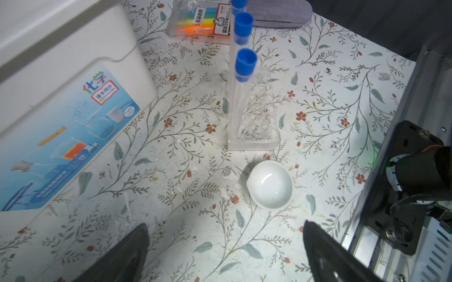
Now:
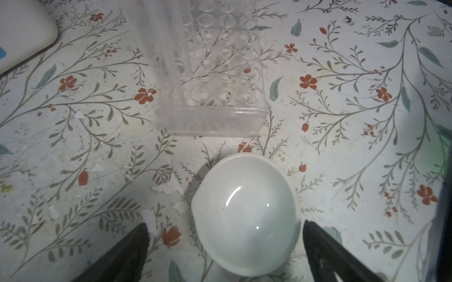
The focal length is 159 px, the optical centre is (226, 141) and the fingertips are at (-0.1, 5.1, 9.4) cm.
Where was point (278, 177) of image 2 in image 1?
[285, 171]
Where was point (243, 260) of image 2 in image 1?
[270, 206]
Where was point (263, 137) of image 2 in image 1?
[276, 150]
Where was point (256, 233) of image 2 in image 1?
[275, 195]
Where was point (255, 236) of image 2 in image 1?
[275, 196]
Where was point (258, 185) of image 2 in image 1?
[275, 175]
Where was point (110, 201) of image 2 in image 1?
[204, 184]
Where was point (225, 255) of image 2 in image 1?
[263, 204]
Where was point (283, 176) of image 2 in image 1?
[287, 171]
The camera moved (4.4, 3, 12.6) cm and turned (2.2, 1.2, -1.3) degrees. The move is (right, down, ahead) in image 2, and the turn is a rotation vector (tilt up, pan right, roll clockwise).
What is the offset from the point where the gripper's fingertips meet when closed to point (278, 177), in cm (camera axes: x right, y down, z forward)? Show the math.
In image 1: (285, 171)
Lens distortion: small
Without the rotation = (285, 171) rotated by (-2.2, -1.2, 1.3) degrees = (281, 178)
Parallax in x = 281 − 278 = 3 px, too small to triangulate
Depth by eye ≈ 10.7 cm
Right of the camera = (x − centre x) × depth / focal length = (278 − 226) × 10.7 / 159 = 3.5 cm
Down from the camera = (y − centre y) × depth / focal length = (177 − 141) × 10.7 / 159 = 2.4 cm
Offset = (right, down, depth) − fingertips = (3.5, 2.4, 10.7) − (-0.1, 5.1, 9.4) = (3.6, -2.7, 1.3) cm
Between the fingers? no
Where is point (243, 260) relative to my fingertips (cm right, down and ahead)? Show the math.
In image 1: (270, 206)
Lens distortion: small
Without the rotation = (270, 206) rotated by (-2.2, -1.2, 1.3) degrees = (266, 214)
Parallax in y = 214 − 260 = -46 px
Pixels from centre = 214 − 141 = 73 px
Depth = (focal length × move down − pixels from centre × move ahead) / parallax = (159 × 3 − 73 × 12.6) / (-46) = (477 − 919.8) / (-46) = -442.8 / (-46) = 9.6 cm
Right of the camera ≈ 1.1 cm
Down from the camera ≈ 6.8 cm
Offset = (right, down, depth) − fingertips = (1.1, 6.8, 9.6) − (-0.1, 5.1, 9.4) = (1.2, 1.7, 0.2) cm
Between the fingers? maybe
